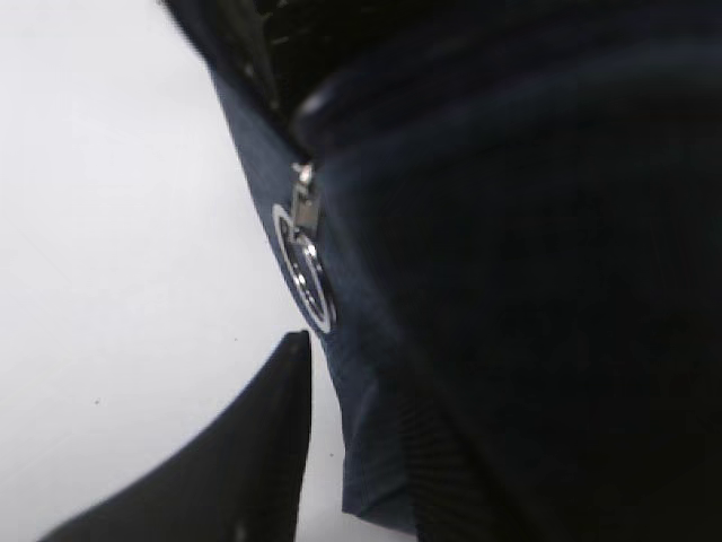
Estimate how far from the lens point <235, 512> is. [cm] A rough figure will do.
6 centimetres

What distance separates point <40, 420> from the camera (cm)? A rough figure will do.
17 centimetres

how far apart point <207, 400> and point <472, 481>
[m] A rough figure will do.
0.13 metres

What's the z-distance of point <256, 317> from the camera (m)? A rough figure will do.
0.19 metres

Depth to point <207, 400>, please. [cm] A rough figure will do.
18 centimetres

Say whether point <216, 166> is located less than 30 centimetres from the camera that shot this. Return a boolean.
True

